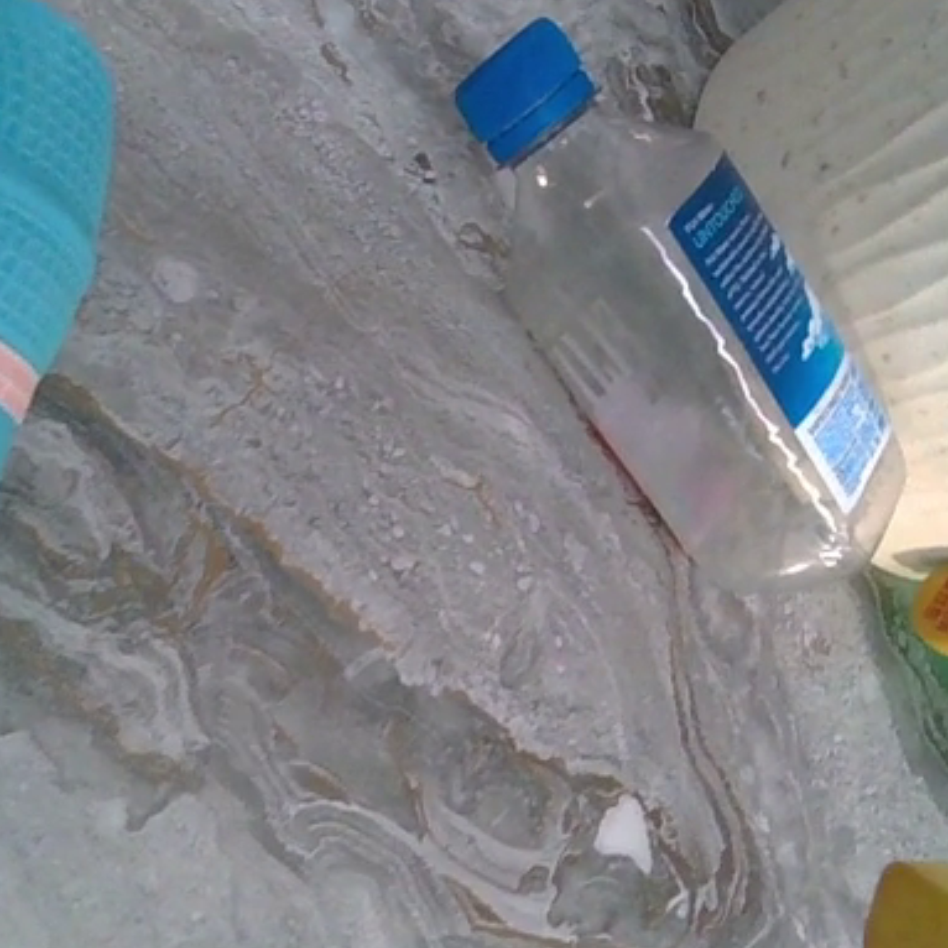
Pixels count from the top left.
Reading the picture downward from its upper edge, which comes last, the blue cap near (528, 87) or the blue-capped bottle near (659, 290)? the blue-capped bottle
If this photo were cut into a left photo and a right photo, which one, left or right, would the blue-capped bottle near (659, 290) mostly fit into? right
